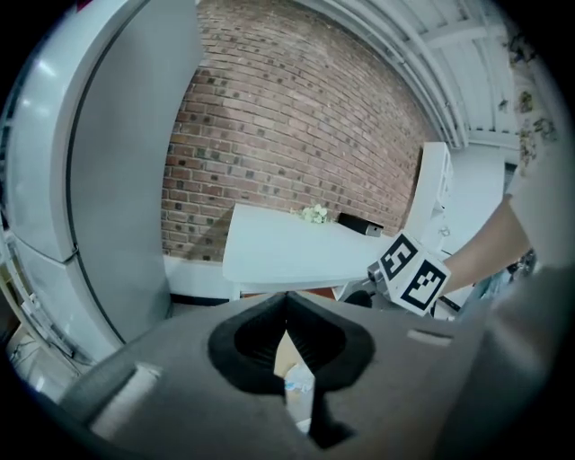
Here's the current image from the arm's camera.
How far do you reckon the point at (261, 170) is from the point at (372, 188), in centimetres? 91.7 cm
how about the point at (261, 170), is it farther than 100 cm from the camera no
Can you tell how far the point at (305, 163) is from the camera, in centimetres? 78.1 cm
